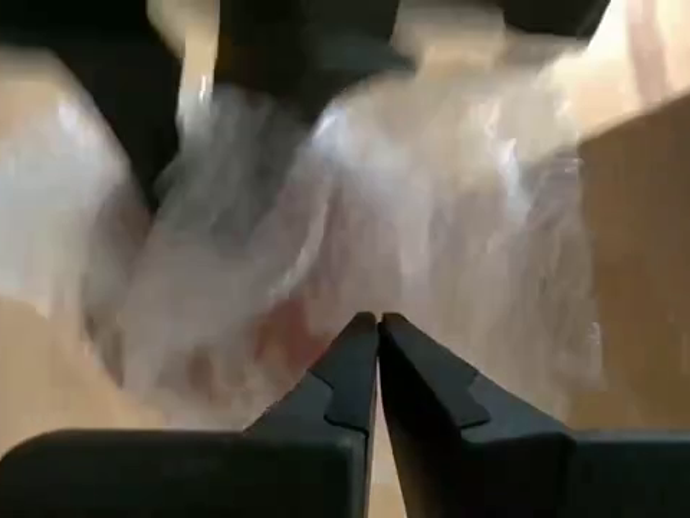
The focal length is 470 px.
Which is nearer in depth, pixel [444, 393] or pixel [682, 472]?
pixel [682, 472]
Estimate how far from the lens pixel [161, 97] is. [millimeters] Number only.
84
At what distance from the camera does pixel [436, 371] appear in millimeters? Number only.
71
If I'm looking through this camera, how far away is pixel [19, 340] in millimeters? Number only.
198
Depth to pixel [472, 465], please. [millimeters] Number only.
51
